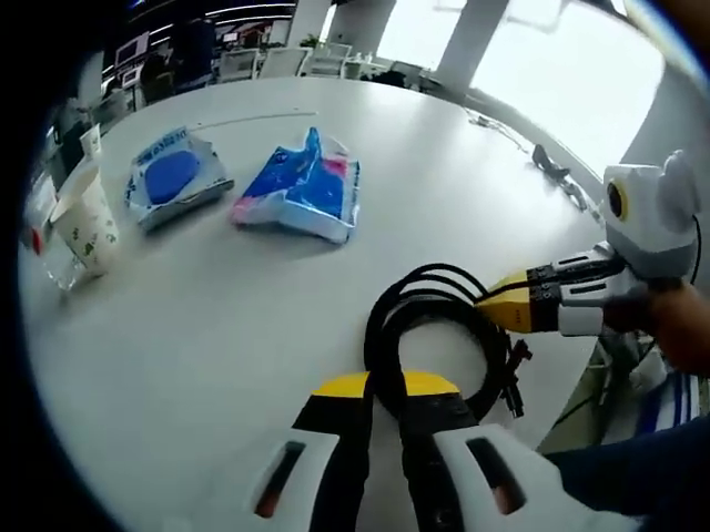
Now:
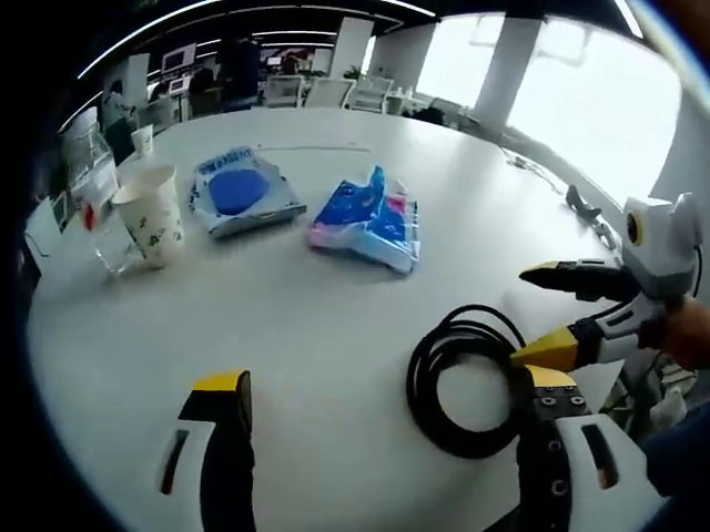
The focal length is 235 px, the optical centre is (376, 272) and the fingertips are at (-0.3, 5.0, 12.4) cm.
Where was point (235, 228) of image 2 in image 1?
[163, 218]
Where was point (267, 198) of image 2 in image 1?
[197, 179]
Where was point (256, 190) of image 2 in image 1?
[188, 171]
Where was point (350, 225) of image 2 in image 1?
[269, 195]
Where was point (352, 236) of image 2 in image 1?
[274, 207]
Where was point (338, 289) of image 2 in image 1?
[268, 268]
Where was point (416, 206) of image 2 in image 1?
[359, 167]
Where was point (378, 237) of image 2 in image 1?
[303, 205]
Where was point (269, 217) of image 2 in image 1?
[194, 200]
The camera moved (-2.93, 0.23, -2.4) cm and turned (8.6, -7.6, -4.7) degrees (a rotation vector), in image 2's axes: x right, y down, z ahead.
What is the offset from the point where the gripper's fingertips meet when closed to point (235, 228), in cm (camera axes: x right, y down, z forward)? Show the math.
Match in image 1: (163, 218)
Lens distortion: too large to triangulate
Depth by eye ≈ 19.4 cm
Right of the camera ≈ -13.6 cm
Down from the camera ≈ -4.2 cm
Offset = (right, down, depth) - fingertips = (-13.6, -4.2, 19.4) - (-0.3, 5.0, 12.4) = (-13.3, -9.2, 7.0) cm
Between the fingers? no
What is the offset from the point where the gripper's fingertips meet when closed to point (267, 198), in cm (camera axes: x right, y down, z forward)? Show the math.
Match in image 1: (197, 179)
Lens distortion: too large to triangulate
Depth by eye ≈ 24.4 cm
Right of the camera ≈ -12.7 cm
Down from the camera ≈ -8.7 cm
Offset = (right, down, depth) - fingertips = (-12.7, -8.7, 24.4) - (-0.3, 5.0, 12.4) = (-12.4, -13.7, 12.0) cm
Between the fingers? no
